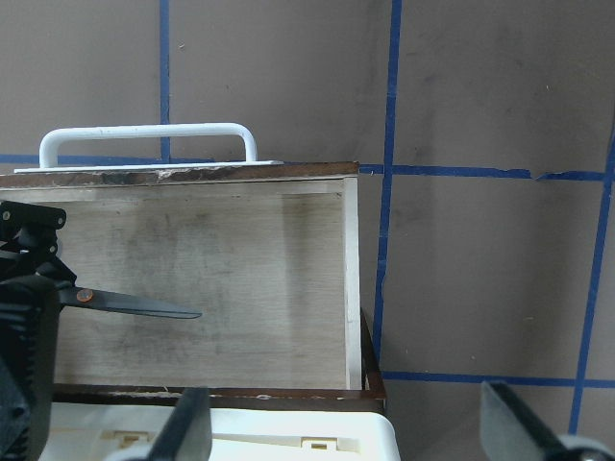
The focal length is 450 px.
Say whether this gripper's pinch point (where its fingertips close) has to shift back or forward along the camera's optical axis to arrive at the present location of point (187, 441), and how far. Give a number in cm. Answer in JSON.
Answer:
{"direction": "back", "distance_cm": 4.2}

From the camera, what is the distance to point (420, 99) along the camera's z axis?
46.4 cm

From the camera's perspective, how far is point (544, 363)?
50.5 centimetres

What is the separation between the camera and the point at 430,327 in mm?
503

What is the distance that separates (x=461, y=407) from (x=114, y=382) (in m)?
0.377

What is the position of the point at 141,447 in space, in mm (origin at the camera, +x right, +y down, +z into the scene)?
(-101, 130, 269)

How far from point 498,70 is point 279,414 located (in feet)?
1.287

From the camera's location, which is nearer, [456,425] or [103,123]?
[103,123]

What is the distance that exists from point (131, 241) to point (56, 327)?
0.147m

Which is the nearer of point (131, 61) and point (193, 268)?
point (193, 268)

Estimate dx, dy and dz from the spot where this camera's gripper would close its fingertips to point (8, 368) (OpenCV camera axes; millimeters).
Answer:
(-155, 7, 51)

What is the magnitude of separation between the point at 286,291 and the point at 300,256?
3.1 centimetres

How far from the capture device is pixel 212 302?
1.238 feet

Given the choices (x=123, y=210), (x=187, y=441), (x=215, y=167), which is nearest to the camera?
(x=187, y=441)

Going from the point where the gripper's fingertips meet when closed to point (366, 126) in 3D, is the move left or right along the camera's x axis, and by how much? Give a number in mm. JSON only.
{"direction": "right", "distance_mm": 49}

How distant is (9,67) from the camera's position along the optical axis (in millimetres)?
474

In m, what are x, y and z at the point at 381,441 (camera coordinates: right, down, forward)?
(0.045, 0.129, 0.274)

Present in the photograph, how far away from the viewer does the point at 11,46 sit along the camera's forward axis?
47.0 centimetres

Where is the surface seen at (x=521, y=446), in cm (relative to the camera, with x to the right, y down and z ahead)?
(5.6, 5.6, 11.7)

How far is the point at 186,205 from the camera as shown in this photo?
372 mm

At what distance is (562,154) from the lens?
1.532 feet

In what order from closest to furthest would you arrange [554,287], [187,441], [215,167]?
[187,441] → [215,167] → [554,287]

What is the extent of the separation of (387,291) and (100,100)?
374 millimetres

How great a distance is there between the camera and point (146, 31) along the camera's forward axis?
1.518ft

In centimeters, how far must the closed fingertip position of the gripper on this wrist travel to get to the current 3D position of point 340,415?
14.8

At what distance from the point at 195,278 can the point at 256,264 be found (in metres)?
0.053
